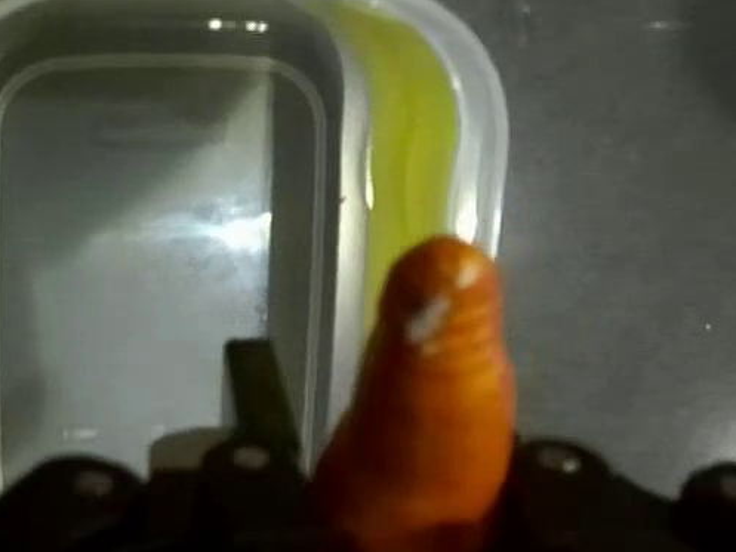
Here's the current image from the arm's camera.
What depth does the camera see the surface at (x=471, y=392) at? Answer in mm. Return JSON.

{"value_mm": 130}

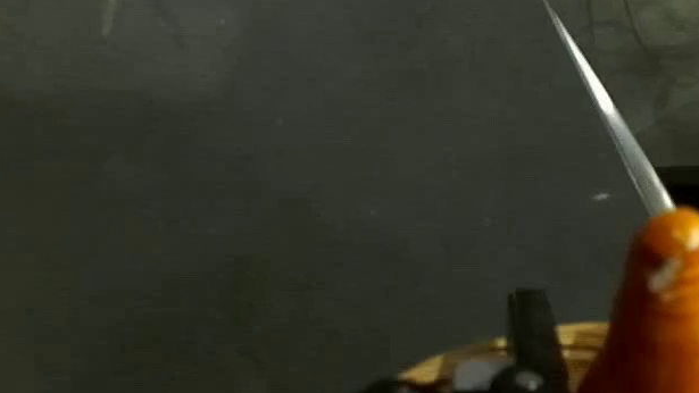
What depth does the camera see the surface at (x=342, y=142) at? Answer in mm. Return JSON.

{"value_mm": 245}

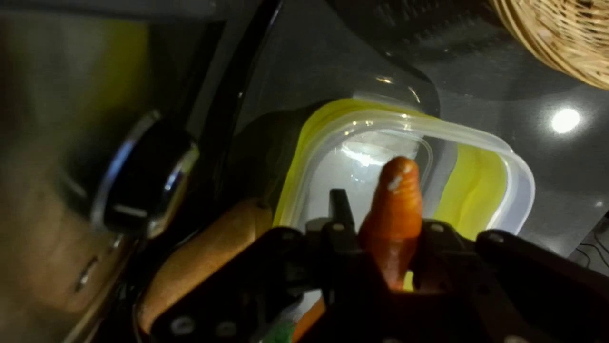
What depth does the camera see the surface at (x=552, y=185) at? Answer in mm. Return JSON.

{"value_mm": 257}

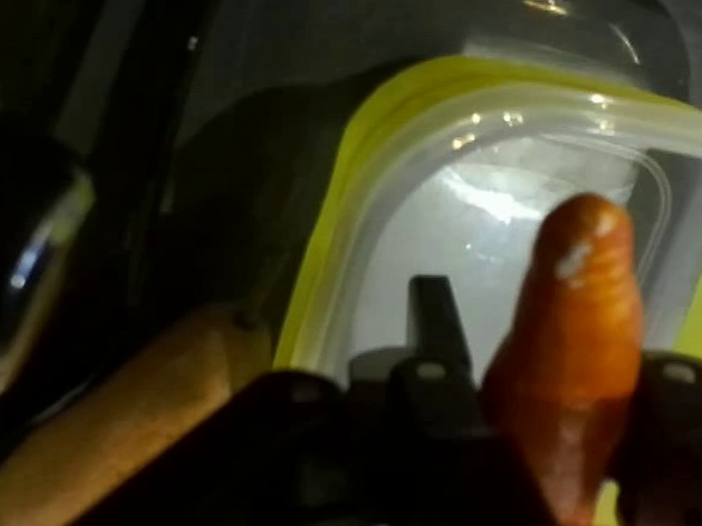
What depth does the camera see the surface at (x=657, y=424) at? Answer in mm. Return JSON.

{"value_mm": 116}

